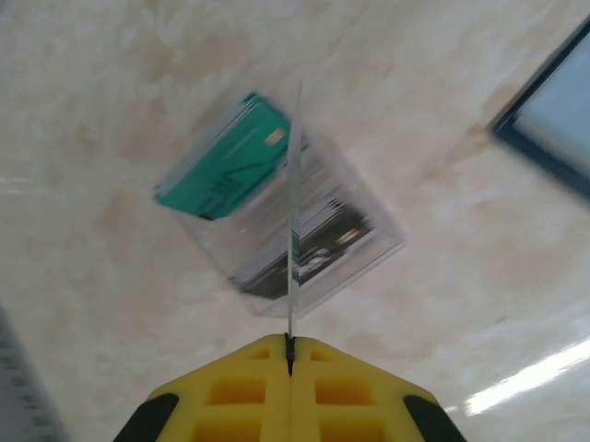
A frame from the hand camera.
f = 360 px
The surface at (101, 52) has a depth from the camera of 343mm.
The picture puts the surface at (551, 359) at a depth of 219mm.
The distance from the camera to the surface at (556, 340) is 217mm.
In this image, the depth of the surface at (388, 151) is roughly 248mm.
